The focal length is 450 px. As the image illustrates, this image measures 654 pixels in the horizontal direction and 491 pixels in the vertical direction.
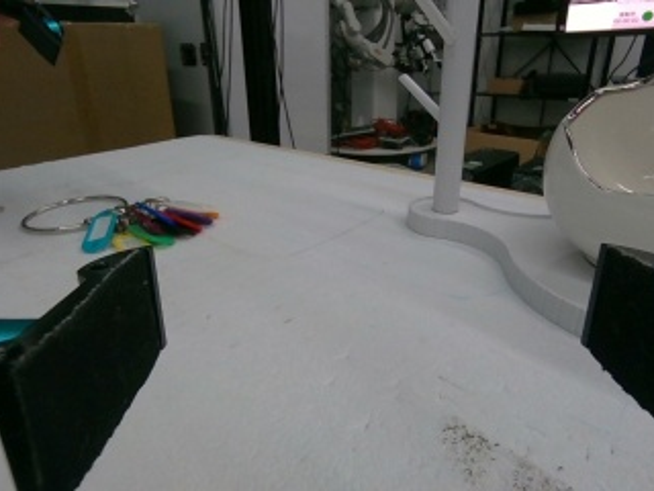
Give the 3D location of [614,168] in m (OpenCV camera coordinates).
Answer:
(0.180, -0.048, 0.277)

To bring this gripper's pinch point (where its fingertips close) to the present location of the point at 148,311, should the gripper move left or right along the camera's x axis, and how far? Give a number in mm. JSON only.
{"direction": "left", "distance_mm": 45}

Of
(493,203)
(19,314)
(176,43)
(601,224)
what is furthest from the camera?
(176,43)

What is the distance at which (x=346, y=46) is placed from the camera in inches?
109.66

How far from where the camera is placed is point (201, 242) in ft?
1.098

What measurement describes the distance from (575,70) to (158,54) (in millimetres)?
2375

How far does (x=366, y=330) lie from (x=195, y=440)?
0.097 m

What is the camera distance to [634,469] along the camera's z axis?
5.82 inches

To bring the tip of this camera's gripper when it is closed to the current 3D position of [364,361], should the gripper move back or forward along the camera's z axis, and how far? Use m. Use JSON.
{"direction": "forward", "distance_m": 0.091}

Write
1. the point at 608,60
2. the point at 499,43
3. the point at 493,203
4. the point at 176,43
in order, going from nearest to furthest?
1. the point at 493,203
2. the point at 176,43
3. the point at 608,60
4. the point at 499,43

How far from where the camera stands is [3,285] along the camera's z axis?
0.280 meters

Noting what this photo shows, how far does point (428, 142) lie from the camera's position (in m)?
3.139

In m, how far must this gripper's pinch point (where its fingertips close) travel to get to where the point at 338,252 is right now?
0.200

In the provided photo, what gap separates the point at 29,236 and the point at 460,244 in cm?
33.9

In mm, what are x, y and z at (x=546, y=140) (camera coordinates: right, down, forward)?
(1135, -544, 2290)

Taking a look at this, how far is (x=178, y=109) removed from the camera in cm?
240.5

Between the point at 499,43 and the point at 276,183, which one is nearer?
the point at 276,183

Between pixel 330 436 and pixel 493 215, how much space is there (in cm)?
22.7

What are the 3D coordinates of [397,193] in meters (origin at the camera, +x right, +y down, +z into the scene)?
(0.068, -0.050, 0.430)

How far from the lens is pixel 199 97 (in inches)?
90.57

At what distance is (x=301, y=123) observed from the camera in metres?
2.612

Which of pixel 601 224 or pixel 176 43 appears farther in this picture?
pixel 176 43

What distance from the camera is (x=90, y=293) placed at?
71 mm

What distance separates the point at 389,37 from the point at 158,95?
1.603 m

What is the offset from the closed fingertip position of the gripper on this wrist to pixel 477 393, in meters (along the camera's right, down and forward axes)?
(0.054, 0.055, 0.070)

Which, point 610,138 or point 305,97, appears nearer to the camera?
point 610,138

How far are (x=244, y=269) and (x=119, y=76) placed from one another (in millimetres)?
1875
